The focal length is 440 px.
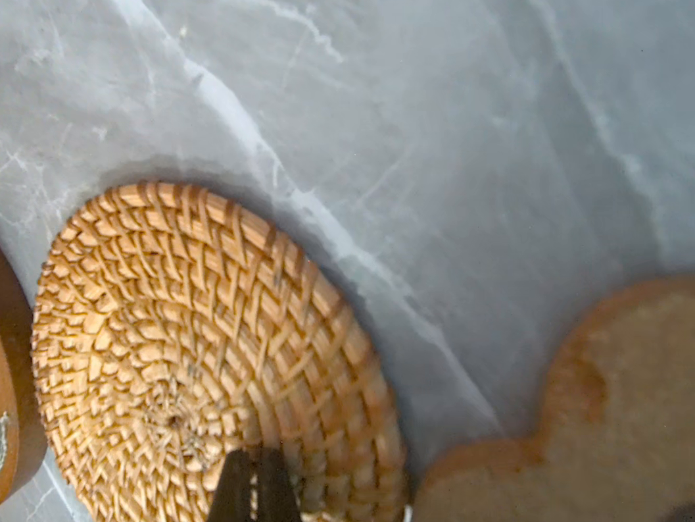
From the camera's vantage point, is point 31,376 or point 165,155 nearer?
point 165,155

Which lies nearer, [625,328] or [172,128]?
[625,328]

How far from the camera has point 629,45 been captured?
67mm

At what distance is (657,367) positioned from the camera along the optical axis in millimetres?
71

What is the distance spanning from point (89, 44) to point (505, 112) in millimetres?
91

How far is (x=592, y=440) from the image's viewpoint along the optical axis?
0.076m

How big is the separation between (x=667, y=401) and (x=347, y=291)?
0.157 feet

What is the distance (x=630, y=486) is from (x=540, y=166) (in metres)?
0.045

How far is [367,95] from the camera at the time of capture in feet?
0.256

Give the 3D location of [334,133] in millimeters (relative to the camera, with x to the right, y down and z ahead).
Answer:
(-3, -22, 82)

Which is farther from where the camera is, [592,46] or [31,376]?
[31,376]

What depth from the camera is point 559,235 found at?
0.249 feet

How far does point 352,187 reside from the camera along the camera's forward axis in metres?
0.083

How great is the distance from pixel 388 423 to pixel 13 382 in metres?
0.107

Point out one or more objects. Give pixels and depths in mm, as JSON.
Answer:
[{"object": "paw-shaped coaster", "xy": [682, 418], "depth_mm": 72}]

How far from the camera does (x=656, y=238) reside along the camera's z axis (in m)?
0.073

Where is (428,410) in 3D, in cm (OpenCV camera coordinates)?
(1.4, 2.6, 9.0)

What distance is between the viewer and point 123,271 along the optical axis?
3.93 inches
